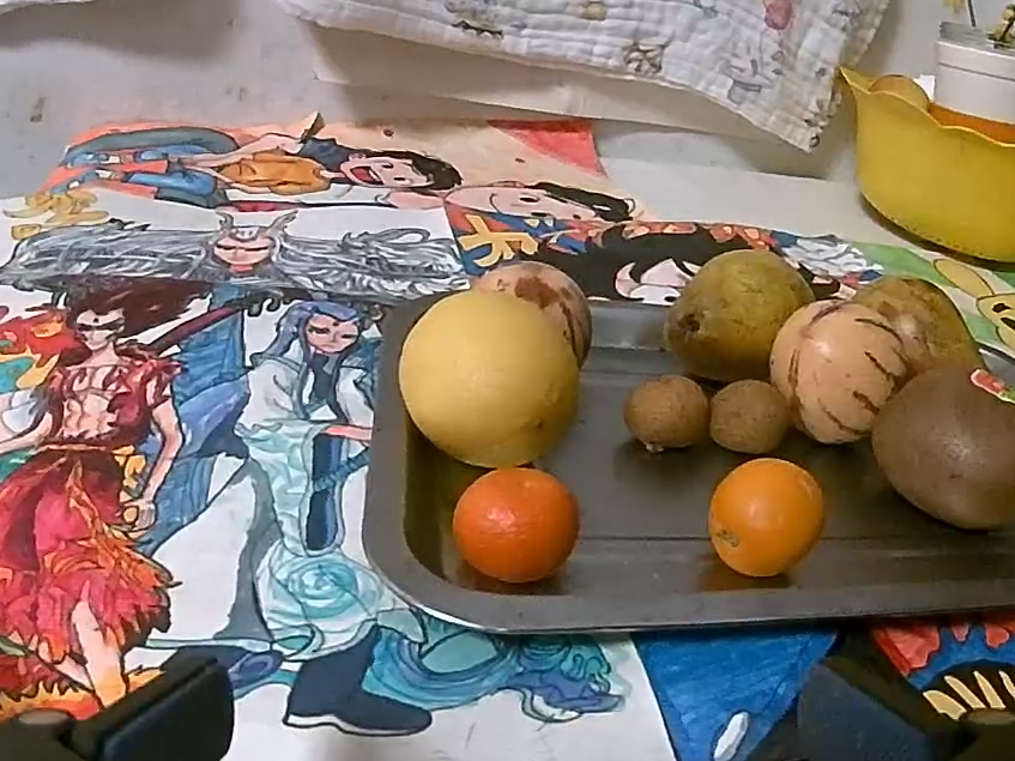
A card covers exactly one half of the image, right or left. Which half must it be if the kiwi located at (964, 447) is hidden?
right

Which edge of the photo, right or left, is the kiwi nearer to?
right

